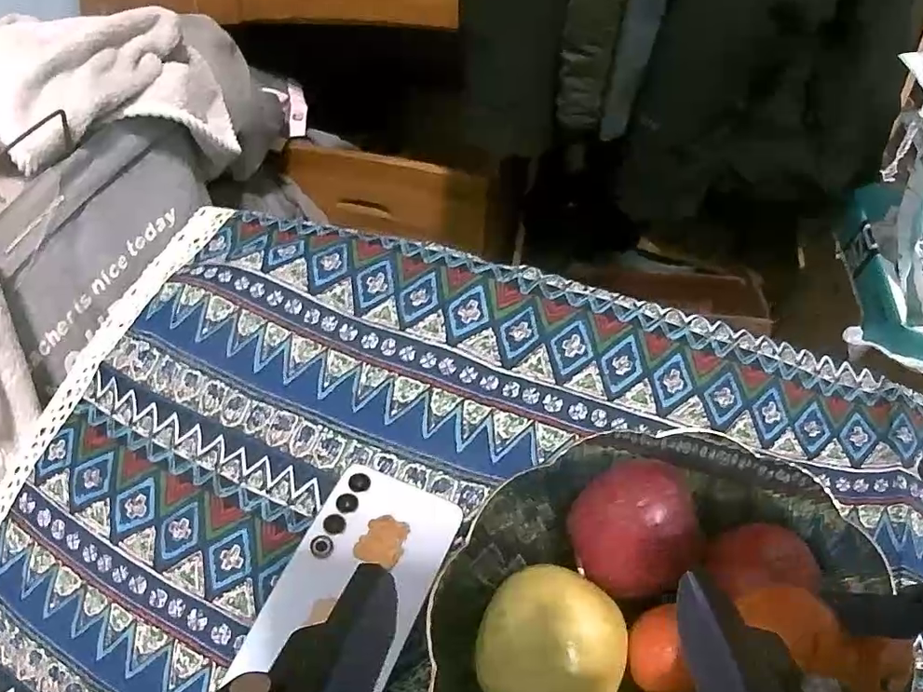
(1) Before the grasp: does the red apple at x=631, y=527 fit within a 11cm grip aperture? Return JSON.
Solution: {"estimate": true}
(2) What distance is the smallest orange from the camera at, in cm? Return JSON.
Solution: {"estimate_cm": 23.4}
